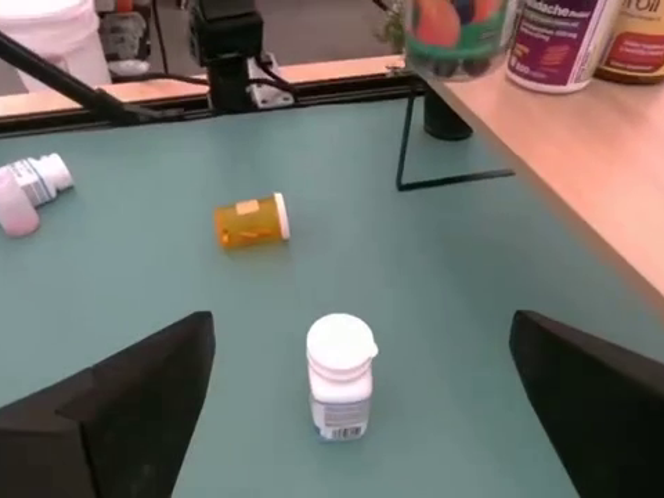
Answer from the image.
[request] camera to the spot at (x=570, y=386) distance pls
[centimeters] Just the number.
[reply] 8.6
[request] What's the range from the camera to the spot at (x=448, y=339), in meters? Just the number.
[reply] 0.364
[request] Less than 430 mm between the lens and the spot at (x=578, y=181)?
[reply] yes
